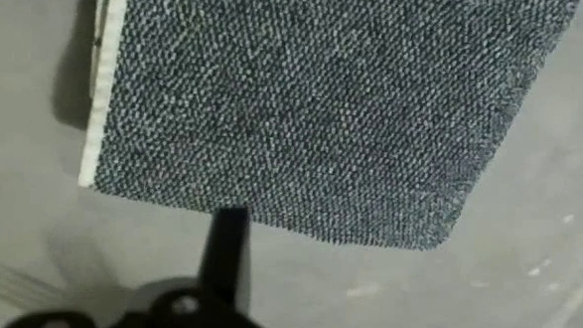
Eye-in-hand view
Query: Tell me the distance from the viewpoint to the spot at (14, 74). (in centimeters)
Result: 35.5cm
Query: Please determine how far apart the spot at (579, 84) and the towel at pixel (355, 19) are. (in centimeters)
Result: 15.5cm
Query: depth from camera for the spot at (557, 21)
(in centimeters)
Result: 36.6cm
